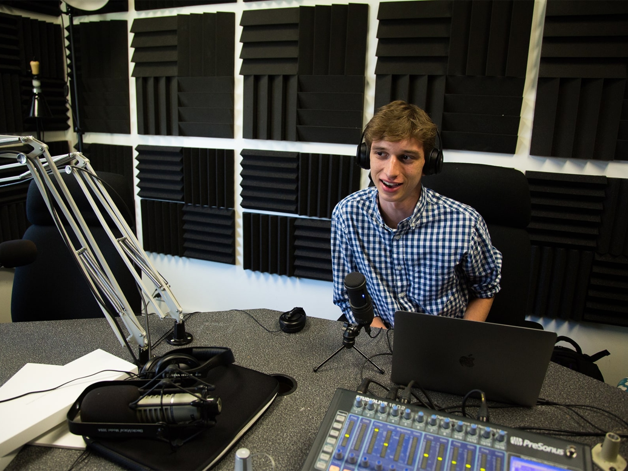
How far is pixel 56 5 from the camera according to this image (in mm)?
3051

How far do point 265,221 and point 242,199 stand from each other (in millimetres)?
217

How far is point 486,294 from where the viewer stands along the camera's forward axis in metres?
1.56

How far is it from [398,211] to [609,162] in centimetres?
132

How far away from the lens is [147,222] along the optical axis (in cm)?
325

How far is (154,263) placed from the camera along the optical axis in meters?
3.29

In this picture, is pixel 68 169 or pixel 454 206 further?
pixel 454 206

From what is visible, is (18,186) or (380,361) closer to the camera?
(380,361)

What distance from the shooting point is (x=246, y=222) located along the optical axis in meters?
2.94

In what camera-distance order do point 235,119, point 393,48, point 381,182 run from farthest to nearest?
point 235,119
point 393,48
point 381,182

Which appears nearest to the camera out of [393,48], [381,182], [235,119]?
[381,182]

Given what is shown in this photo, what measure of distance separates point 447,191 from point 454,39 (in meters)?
1.09

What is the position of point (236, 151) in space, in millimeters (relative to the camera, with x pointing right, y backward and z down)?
(-498, -2918, -538)

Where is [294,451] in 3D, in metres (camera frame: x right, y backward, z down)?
(-0.04, -0.88, 0.42)

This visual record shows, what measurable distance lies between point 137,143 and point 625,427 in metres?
3.08

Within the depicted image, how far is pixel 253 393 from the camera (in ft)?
3.37

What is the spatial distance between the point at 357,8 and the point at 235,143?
107 centimetres

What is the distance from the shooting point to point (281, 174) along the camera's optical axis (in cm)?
278

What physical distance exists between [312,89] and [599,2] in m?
1.42

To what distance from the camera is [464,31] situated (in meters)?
2.31

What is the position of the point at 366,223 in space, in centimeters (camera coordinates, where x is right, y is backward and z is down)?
(18, -163, -4)

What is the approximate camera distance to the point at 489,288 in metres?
1.55

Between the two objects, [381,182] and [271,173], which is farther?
[271,173]
